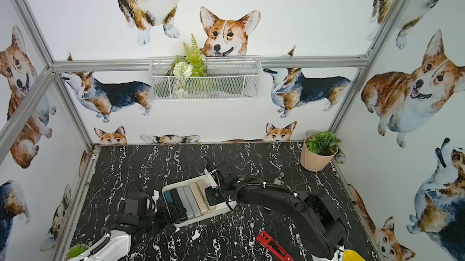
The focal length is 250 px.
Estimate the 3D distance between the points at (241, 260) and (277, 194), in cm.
37.4
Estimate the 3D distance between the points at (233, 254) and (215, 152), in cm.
49.8
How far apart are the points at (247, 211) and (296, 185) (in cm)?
25.9
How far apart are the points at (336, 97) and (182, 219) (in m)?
0.85
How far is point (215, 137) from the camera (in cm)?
126.3
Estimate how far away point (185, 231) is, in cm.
94.9
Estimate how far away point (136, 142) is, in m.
1.28
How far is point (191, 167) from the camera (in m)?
1.15
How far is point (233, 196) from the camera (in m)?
0.71
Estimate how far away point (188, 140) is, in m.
1.27
